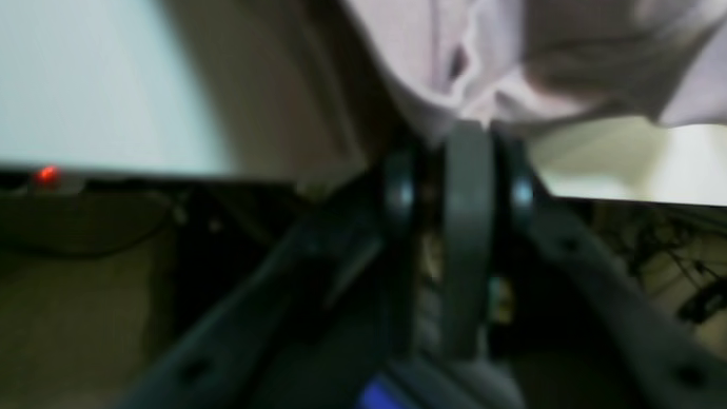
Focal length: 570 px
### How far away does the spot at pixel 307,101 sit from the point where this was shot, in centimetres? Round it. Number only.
16

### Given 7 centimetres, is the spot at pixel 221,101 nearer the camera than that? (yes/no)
No

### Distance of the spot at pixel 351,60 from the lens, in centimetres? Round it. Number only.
15

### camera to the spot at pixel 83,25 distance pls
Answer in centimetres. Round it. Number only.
14

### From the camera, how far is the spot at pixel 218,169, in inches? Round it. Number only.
6

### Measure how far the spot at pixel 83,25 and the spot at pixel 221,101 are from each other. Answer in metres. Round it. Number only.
0.03

